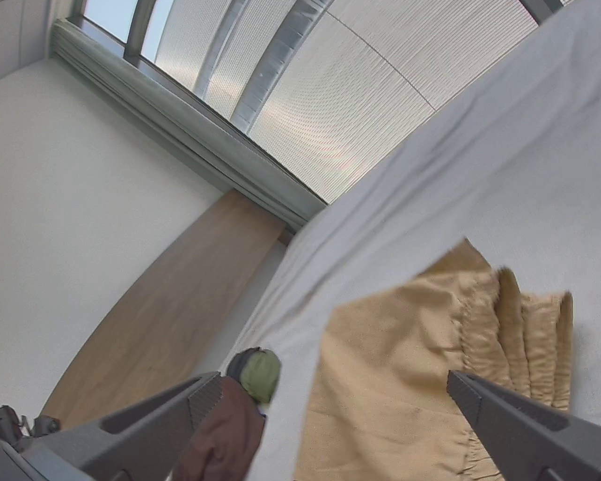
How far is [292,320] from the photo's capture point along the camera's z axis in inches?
22.52

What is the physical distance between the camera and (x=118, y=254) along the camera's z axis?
3.148ft

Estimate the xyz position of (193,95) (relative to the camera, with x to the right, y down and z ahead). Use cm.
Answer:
(-64.6, -84.6, 127.5)

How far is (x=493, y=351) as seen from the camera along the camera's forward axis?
0.108 m

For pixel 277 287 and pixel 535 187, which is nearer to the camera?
pixel 535 187

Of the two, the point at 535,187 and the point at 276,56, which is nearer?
the point at 535,187

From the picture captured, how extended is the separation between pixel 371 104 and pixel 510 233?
0.980 metres

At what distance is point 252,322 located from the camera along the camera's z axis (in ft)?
2.893

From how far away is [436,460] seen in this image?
0.286 ft

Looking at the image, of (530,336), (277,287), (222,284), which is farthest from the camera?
(222,284)

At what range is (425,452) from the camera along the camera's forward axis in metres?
0.095

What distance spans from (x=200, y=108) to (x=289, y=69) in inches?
22.17

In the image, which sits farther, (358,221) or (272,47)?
(272,47)

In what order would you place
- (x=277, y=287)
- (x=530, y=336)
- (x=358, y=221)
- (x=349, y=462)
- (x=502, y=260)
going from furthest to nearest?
(x=277, y=287) > (x=358, y=221) > (x=502, y=260) > (x=349, y=462) > (x=530, y=336)

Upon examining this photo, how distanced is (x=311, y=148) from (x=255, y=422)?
1159mm

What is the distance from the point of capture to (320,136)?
1148 mm

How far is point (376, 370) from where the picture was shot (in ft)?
0.638

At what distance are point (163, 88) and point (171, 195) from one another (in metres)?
0.597

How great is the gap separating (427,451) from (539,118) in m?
0.433

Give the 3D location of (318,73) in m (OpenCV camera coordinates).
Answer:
(0.062, -0.749, 0.969)

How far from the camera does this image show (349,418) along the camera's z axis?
0.510 feet

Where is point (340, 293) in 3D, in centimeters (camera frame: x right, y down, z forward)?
(7.4, 10.1, 45.1)

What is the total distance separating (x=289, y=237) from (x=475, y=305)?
131.3cm
